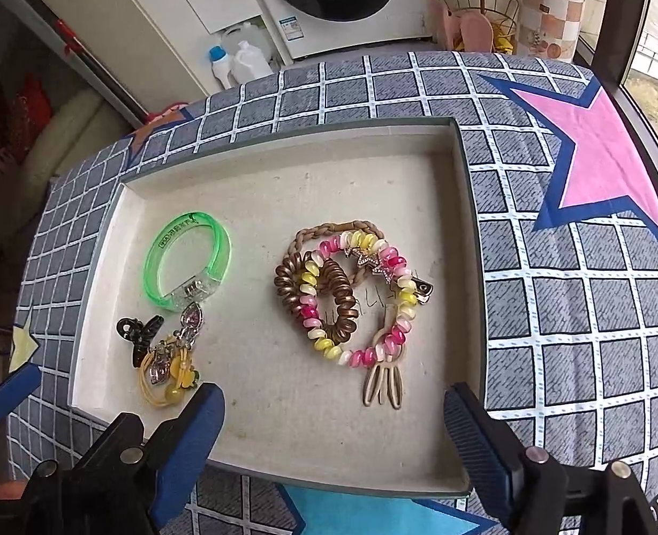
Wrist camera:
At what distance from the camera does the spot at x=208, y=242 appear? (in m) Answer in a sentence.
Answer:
In this image, the depth of the spot at x=208, y=242 is roughly 0.237 m.
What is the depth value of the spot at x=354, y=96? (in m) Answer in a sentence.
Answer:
The range from the camera to the spot at x=354, y=96 is 0.259 m.
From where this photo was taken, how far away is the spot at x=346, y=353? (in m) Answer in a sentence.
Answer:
The camera sees the spot at x=346, y=353 at a depth of 0.163 m.
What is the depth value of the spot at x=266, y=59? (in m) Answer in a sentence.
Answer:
The estimated depth of the spot at x=266, y=59 from the camera is 1.161 m.
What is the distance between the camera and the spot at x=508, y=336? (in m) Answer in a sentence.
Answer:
The spot at x=508, y=336 has a depth from the camera of 0.159 m.
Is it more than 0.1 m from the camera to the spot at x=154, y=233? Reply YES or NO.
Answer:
YES.
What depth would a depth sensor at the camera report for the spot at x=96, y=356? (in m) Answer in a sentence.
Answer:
From the viewpoint of this photo, the spot at x=96, y=356 is 0.224 m away.
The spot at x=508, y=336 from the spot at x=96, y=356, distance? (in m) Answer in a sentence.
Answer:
The actual distance between the spot at x=508, y=336 and the spot at x=96, y=356 is close to 0.309 m.
